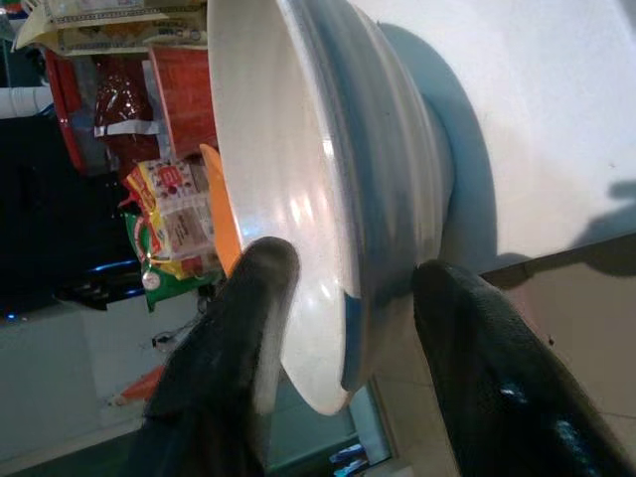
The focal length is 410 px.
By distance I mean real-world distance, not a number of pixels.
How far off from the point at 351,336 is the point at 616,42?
93 millimetres

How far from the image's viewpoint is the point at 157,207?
49.8cm

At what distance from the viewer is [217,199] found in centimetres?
44.9

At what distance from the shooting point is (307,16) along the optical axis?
0.283ft

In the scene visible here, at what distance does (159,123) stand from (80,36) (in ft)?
0.43

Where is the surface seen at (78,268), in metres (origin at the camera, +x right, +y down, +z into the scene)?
(-0.462, 0.055, 0.753)

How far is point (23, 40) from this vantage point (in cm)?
48.1

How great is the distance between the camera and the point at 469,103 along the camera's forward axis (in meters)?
0.13

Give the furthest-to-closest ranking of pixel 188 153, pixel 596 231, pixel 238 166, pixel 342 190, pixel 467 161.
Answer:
1. pixel 188 153
2. pixel 238 166
3. pixel 467 161
4. pixel 596 231
5. pixel 342 190

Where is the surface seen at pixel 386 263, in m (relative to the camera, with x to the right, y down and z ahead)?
(0.015, 0.006, 0.097)

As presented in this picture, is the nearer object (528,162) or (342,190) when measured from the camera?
(342,190)

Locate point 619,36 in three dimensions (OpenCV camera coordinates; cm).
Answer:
(6.8, -4.7, 9.3)

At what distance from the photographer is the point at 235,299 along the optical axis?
0.243 ft

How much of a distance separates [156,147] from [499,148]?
0.50 m

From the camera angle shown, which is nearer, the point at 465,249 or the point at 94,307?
the point at 465,249

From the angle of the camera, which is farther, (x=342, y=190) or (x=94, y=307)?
(x=94, y=307)

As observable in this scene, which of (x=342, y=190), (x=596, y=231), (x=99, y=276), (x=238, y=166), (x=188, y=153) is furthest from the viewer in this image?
(x=99, y=276)

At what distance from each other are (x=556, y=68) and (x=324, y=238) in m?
0.14

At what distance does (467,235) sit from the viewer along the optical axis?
0.15m

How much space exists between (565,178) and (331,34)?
73mm

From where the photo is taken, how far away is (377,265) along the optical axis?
0.09 m

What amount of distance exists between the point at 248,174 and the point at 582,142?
170 millimetres

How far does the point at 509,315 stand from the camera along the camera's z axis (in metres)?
0.07
